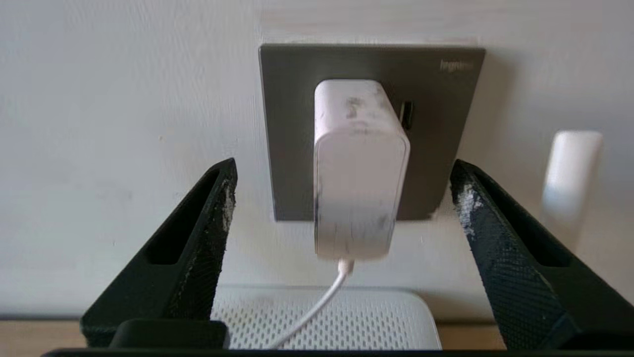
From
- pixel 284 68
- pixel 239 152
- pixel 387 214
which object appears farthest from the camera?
pixel 239 152

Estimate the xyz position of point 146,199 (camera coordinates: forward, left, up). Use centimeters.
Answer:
(18.1, 9.4, -1.0)

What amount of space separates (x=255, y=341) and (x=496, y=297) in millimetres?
135

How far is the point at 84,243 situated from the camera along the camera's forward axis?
201 mm

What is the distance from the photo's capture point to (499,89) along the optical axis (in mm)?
141

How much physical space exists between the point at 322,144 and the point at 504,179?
4.66 inches

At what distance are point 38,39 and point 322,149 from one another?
13.3cm

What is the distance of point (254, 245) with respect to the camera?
0.20 metres

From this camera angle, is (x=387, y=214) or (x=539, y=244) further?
(x=387, y=214)

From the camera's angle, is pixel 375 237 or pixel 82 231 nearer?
pixel 375 237

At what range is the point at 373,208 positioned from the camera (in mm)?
109

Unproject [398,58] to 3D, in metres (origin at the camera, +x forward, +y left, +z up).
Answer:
(0.128, -0.033, 0.049)

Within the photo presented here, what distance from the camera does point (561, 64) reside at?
135 mm

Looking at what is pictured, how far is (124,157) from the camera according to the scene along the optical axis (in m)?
0.17

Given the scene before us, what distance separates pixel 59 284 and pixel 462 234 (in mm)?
267

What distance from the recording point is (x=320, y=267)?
0.665 feet

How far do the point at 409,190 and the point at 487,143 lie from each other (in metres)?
0.04

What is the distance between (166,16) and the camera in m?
0.13

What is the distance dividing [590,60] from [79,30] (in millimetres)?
213

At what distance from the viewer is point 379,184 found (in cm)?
10.4

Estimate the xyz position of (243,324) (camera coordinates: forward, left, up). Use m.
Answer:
(0.190, 0.042, -0.084)

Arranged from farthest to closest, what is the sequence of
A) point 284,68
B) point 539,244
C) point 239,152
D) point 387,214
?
point 239,152 > point 284,68 > point 387,214 > point 539,244

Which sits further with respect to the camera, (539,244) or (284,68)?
(284,68)
